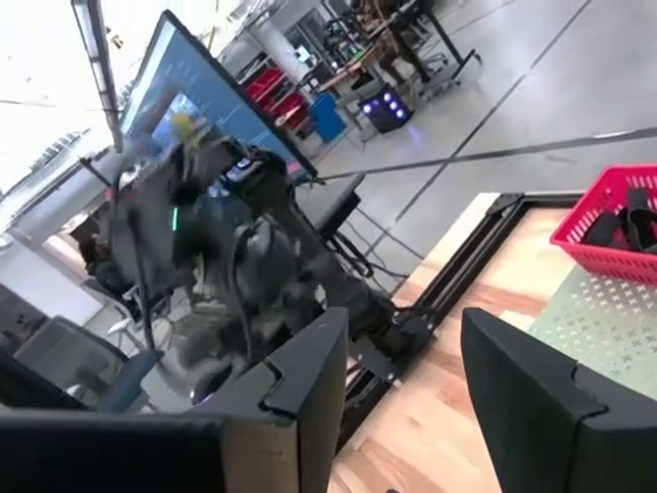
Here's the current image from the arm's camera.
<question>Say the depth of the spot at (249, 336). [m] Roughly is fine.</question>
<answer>0.44 m.</answer>
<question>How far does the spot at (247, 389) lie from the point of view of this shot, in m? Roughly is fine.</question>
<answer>0.07 m.</answer>
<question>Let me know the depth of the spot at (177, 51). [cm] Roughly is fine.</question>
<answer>91 cm.</answer>
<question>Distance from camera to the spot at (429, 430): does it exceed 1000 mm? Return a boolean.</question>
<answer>False</answer>
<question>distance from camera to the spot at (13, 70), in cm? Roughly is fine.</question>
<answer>352 cm.</answer>
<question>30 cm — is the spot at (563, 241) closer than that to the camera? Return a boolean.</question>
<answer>False</answer>
